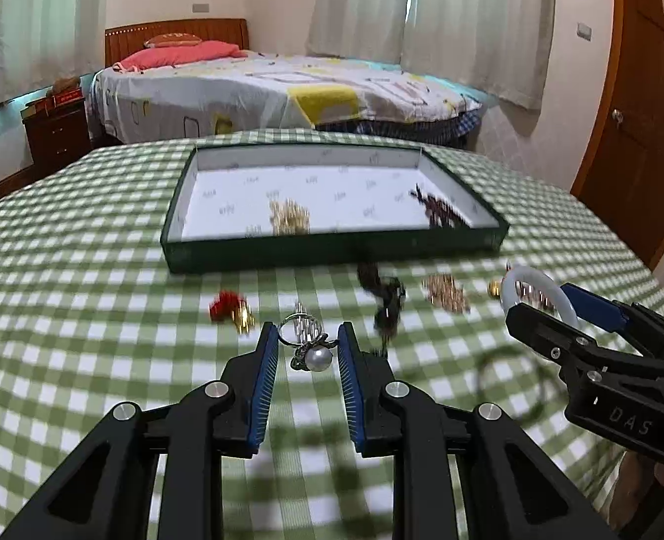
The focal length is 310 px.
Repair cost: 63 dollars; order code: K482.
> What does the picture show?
A gripper holds a ring above a green and white checked cloth with small trinkets and a green-rimmed white tray, while another gripper holds a white bangle and a bed stands behind.
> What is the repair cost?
The repair cost is 63 dollars.
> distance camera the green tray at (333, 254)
It's about 24.4 centimetres away.
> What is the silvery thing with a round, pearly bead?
It is a ring, held between the gripper's jaws.
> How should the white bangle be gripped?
Hold it gently by its rim, without squeezing hard enough to crack or bend it.
